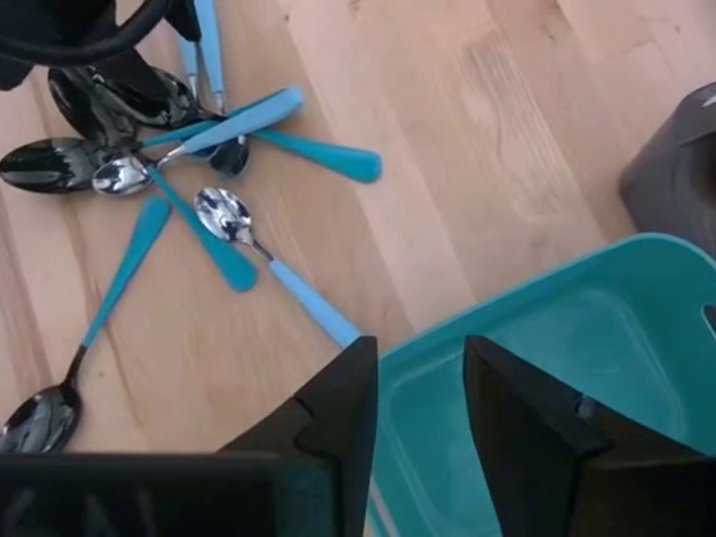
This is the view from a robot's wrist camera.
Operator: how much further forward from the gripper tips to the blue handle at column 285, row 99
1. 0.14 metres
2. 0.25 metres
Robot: 2
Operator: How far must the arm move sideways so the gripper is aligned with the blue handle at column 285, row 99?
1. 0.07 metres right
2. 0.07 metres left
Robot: 2
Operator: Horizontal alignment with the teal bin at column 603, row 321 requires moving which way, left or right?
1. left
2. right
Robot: 2
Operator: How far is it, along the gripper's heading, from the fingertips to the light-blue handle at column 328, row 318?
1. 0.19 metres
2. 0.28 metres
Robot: 1
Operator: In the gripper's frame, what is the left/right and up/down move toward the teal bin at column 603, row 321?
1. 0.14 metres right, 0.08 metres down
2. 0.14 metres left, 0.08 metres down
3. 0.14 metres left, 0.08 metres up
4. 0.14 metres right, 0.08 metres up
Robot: 1
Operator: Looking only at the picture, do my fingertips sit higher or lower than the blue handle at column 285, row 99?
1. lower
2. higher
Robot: 1
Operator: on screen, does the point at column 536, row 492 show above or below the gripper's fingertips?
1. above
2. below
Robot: 2
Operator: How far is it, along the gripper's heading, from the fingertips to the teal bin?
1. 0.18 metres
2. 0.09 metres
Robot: 1
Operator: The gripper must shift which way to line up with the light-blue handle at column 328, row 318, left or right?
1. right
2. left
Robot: 2
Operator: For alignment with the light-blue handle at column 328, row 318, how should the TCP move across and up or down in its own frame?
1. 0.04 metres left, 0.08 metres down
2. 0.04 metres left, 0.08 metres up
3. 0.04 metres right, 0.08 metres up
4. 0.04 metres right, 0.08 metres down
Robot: 1
